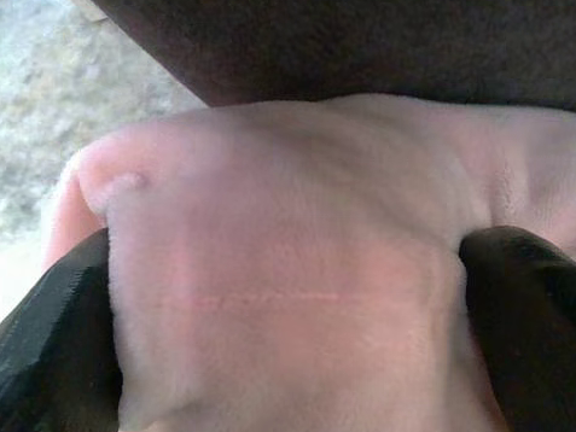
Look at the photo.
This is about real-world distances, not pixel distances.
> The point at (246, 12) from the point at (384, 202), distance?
The distance is about 4.4 centimetres.
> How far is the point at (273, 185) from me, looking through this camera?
It's about 7.3 centimetres away.
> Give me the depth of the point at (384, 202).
About 8.1 centimetres from the camera.
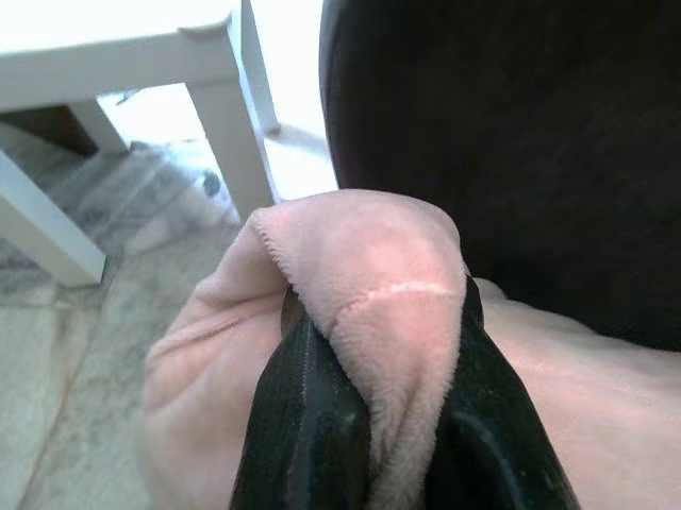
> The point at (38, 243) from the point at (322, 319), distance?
The distance is about 61.3 centimetres.
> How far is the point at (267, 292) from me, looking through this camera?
It's about 11.1 centimetres away.
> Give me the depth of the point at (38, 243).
About 53.9 centimetres from the camera.
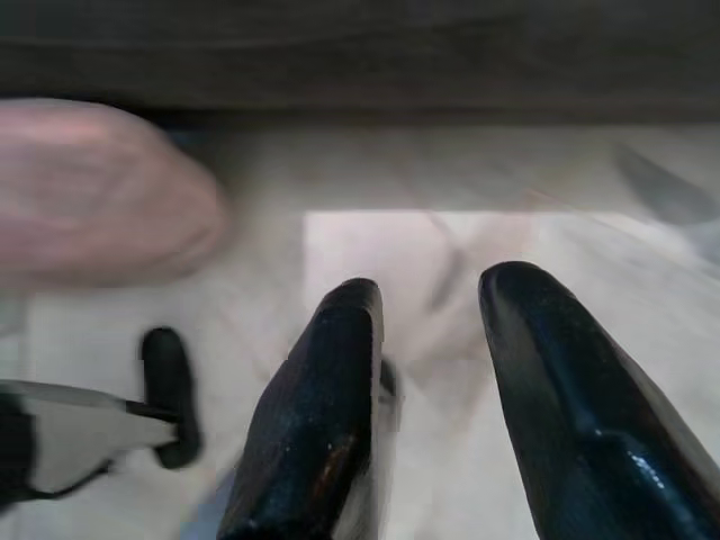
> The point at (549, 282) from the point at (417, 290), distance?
The distance is about 58.5 centimetres.
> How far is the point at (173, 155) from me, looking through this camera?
It's about 45.2 centimetres away.
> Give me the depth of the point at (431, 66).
About 34.6 centimetres from the camera.
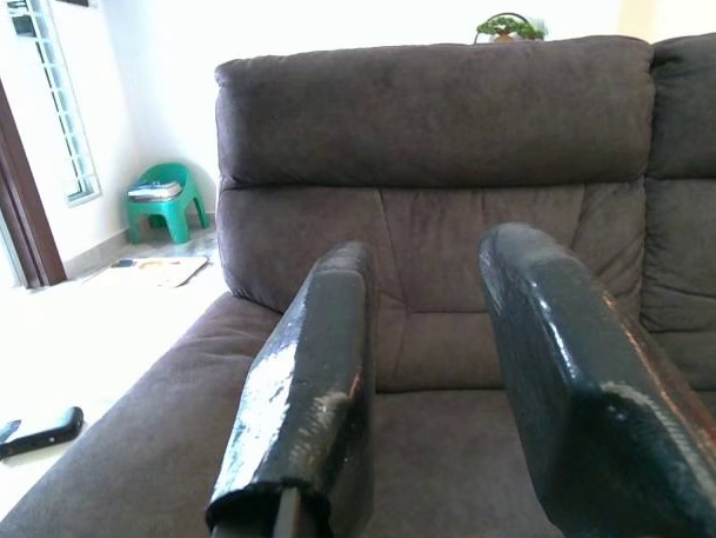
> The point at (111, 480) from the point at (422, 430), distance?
The distance is about 38.5 centimetres.
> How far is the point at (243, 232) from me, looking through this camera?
It's about 76.2 centimetres away.
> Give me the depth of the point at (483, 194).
About 73.5 centimetres from the camera.
